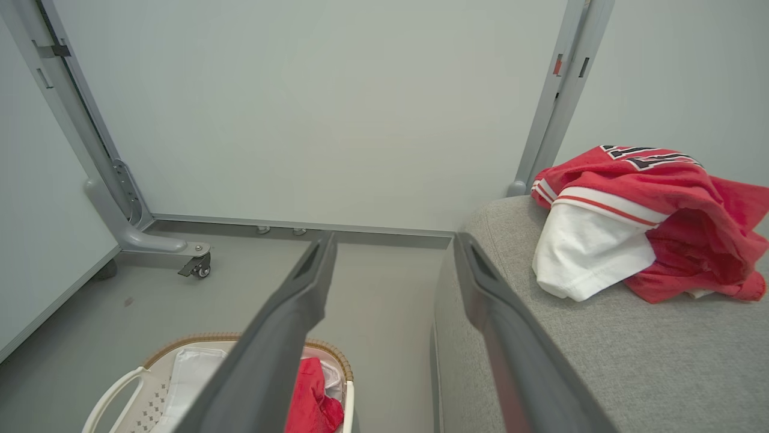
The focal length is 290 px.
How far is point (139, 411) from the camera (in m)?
0.372
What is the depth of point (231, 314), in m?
0.636
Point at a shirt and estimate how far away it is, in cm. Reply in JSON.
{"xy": [309, 396], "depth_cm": 35.8}
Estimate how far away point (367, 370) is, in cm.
54.5
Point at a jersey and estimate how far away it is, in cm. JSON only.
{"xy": [648, 204], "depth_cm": 22.0}
